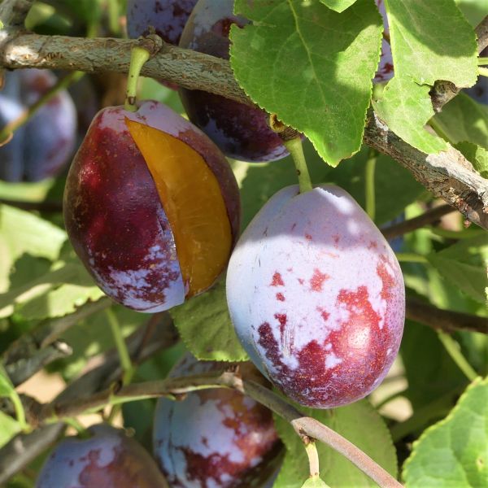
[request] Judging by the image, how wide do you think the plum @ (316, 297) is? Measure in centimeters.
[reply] Something like 3.8 centimeters.
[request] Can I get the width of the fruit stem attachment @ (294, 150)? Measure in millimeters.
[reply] Best guess: 3 millimeters.
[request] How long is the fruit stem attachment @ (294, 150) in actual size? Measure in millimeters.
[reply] About 18 millimeters.
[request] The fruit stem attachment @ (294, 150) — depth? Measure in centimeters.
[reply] That's 27.0 centimeters.
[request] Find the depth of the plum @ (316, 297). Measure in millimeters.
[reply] 258 millimeters, roughly.
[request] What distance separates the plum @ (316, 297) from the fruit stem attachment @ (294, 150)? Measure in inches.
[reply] approx 1.4 inches
